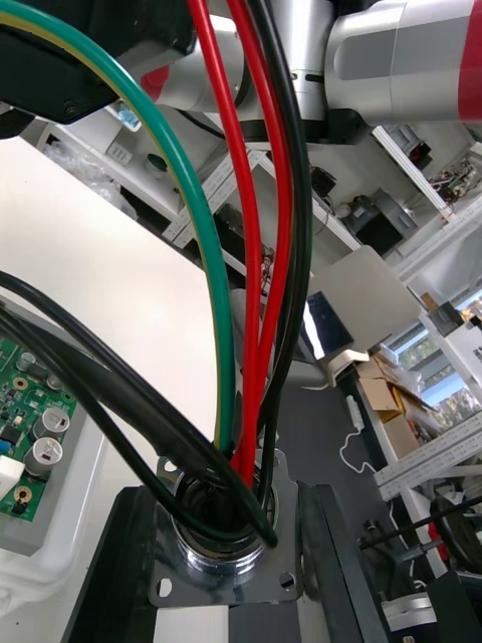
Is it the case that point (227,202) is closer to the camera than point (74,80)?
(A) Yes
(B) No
B
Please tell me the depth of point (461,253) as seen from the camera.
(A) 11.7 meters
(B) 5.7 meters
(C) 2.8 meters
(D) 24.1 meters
C
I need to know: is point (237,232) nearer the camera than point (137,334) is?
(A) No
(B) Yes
A
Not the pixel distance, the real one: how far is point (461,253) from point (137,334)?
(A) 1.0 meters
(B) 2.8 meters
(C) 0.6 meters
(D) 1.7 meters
B
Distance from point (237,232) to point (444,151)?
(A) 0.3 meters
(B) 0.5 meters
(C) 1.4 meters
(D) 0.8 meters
C
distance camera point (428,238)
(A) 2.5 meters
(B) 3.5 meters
A
